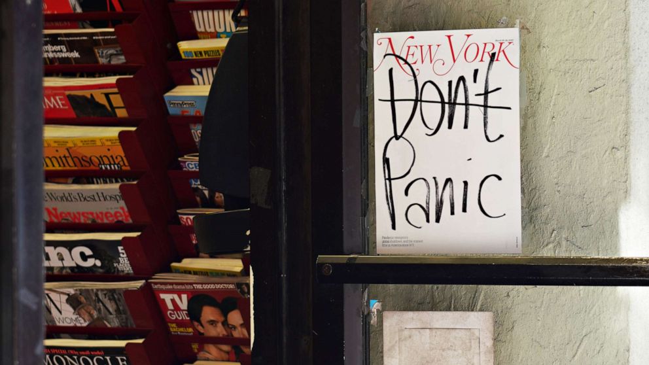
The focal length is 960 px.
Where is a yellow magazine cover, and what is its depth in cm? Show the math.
Pixel: (83, 148)
Opposite edges: (43, 146), (123, 150)
Size in the image = sqrt((123 - 43)**2 + (150 - 146)**2) = 80 px
Real size ~ 15.9 cm
Distance from the camera = focal length * real size / size in the image = 960 * 15.9 / 80 = 190.8 cm
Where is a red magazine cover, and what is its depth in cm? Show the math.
Pixel: (207, 312)
Opposite edges: (154, 279), (249, 337)
Size in the image = sqrt((249 - 154)**2 + (337 - 279)**2) = 111 px
Real size ~ 22.7 cm
Distance from the camera = focal length * real size / size in the image = 960 * 22.7 / 111 = 196.3 cm
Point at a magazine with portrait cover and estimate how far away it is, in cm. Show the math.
Pixel: (87, 303)
Opposite edges: (44, 305), (125, 303)
Size in the image = sqrt((125 - 44)**2 + (305 - 303)**2) = 81 px
Real size ~ 16.4 cm
Distance from the camera = focal length * real size / size in the image = 960 * 16.4 / 81 = 194.4 cm
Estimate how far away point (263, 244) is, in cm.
104.4
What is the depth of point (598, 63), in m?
1.046
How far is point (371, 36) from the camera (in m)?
1.061
